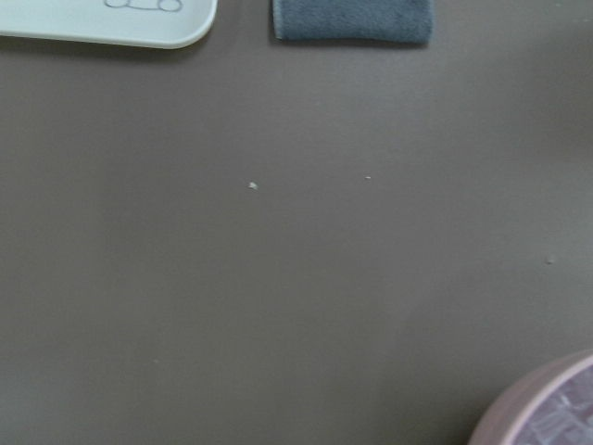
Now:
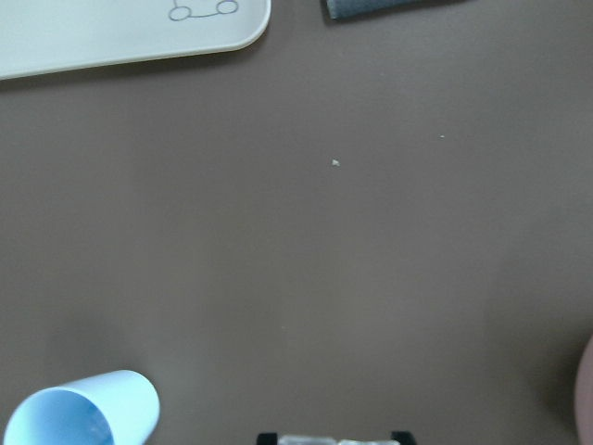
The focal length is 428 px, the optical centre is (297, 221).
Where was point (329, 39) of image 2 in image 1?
[270, 58]
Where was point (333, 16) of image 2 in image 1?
[278, 35]
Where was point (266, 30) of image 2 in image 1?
[206, 35]
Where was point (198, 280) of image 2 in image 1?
[74, 292]
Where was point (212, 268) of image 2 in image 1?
[94, 280]
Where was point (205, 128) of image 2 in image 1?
[119, 124]
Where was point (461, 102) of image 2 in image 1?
[394, 147]
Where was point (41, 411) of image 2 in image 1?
out of view
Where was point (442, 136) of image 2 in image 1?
[369, 178]
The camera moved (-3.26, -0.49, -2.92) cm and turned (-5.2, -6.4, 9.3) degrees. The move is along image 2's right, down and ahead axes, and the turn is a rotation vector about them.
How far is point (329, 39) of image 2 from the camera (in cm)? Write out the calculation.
Match in image 1: (270, 58)
Lens distortion: small
Without the rotation = (270, 58) rotated by (5.2, 6.4, -9.3) degrees = (287, 16)
Shift in x = 287 - 329 = -42 px
Pixels from centre = 287 - 297 = -10 px
Depth = (focal length * move right - pixels from centre * move ahead) / shift = (428 * (-3.26) - (-10) * (-2.92)) / (-42) = (-1395.28 - 29.2) / (-42) = -1424.48 / (-42) = 33.9 cm
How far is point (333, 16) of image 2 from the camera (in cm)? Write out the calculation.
Match in image 1: (278, 35)
Lens distortion: small
Without the rotation = (278, 35) rotated by (5.2, 6.4, -9.3) degrees = (292, -11)
Shift in x = 292 - 333 = -41 px
Pixels from centre = 292 - 297 = -5 px
Depth = (focal length * move right - pixels from centre * move ahead) / shift = (428 * (-3.26) - (-5) * (-2.92)) / (-41) = (-1395.28 - 14.6) / (-41) = -1409.88 / (-41) = 34.4 cm
